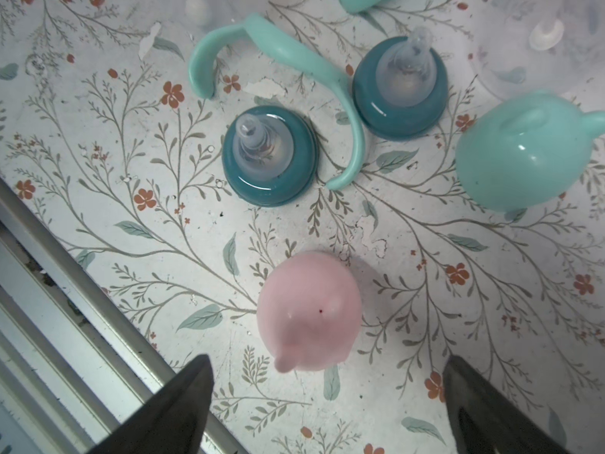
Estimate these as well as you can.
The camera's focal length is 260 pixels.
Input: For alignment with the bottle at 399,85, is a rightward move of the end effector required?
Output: Yep.
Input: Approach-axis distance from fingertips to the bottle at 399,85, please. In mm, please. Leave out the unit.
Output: 125
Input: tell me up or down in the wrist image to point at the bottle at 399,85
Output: up
